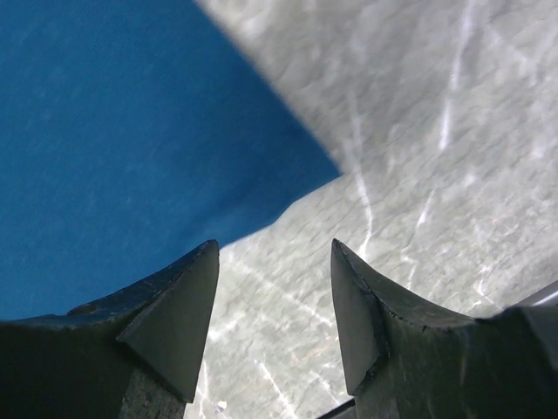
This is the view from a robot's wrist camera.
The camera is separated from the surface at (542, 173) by one hundred eighty-five millimetres.
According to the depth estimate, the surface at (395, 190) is one hundred eighty-three millimetres from the camera.
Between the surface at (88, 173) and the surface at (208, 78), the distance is seventy-six millimetres.
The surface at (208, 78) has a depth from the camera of one hundred forty-eight millimetres.
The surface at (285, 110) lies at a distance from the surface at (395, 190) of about seventy-three millimetres.
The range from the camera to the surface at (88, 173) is one hundred sixty-five millimetres.
